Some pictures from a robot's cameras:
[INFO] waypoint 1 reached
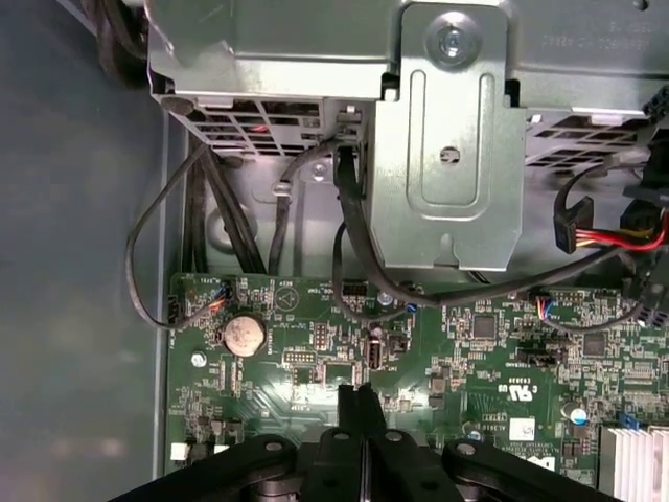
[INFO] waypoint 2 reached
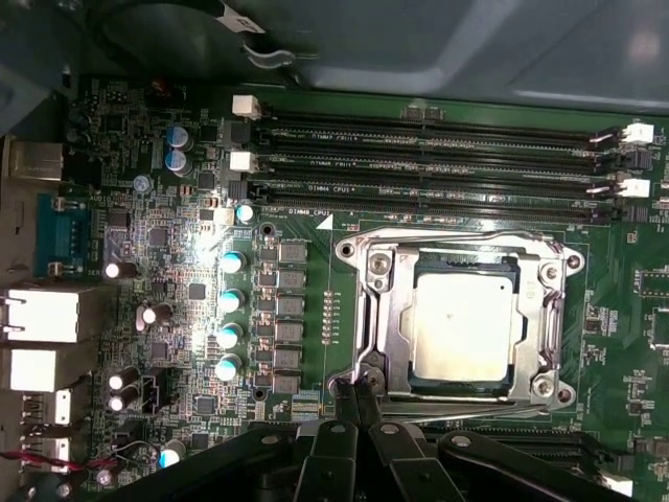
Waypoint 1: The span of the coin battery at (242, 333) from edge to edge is 21mm.
